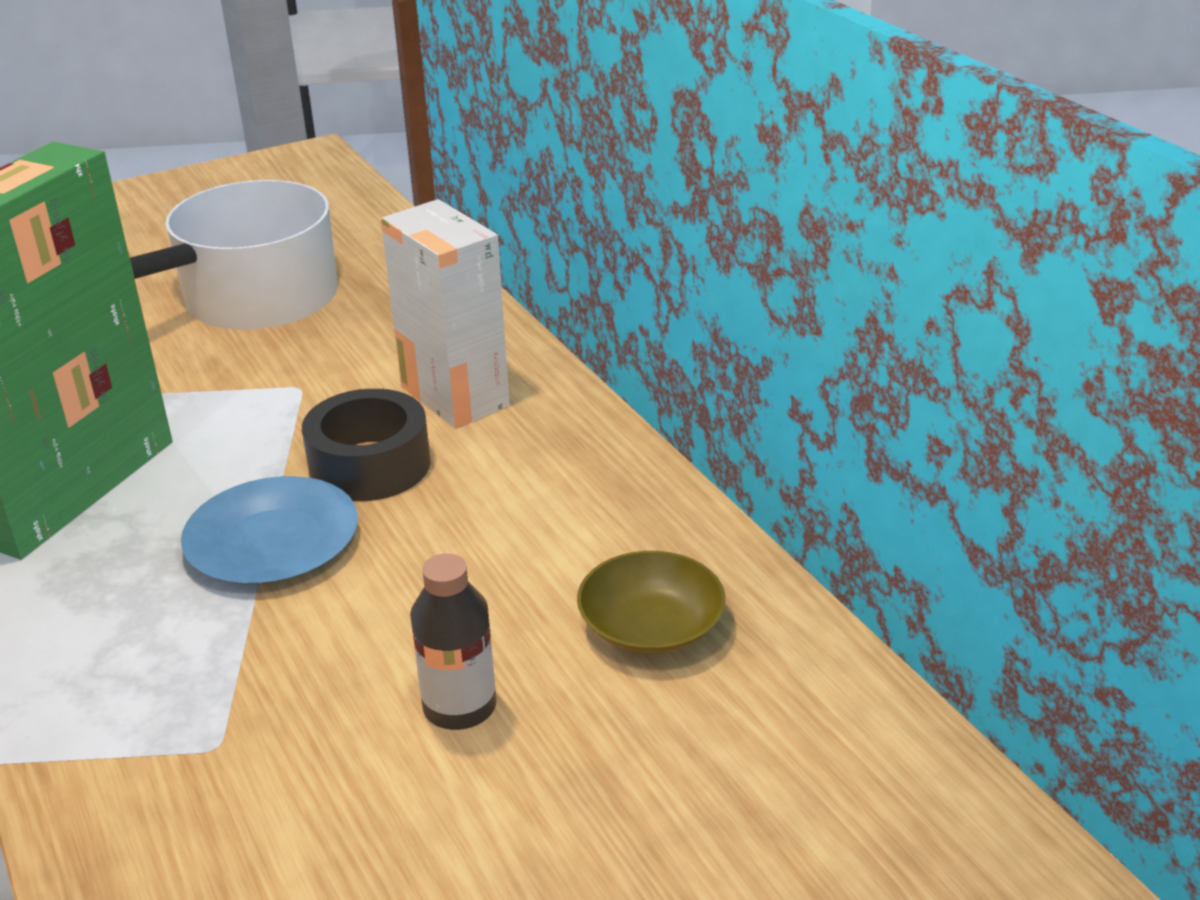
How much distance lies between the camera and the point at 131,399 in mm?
1249

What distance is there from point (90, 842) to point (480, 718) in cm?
26.9

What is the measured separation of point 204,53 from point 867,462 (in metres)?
2.918

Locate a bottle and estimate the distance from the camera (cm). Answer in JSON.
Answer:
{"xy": [453, 646], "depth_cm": 96.0}

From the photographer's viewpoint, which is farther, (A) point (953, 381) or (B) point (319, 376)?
(B) point (319, 376)

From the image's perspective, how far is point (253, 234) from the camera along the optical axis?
5.254ft

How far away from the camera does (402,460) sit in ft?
4.019

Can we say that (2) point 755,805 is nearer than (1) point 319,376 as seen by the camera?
Yes

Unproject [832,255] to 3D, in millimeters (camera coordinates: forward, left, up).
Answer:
(1223, -201, 168)

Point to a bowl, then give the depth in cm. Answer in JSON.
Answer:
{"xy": [651, 601], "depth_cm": 110.7}

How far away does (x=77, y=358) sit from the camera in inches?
46.38

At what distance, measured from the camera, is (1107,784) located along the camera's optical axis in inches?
43.48

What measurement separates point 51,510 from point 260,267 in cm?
36.8

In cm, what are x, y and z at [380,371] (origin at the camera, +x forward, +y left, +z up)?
(141.1, 21.9, 7.8)

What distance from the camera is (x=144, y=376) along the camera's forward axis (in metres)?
1.258

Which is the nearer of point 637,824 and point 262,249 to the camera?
point 637,824

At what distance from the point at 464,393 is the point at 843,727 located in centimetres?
49.7

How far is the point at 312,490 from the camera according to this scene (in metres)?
1.224

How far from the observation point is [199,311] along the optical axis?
1496 millimetres
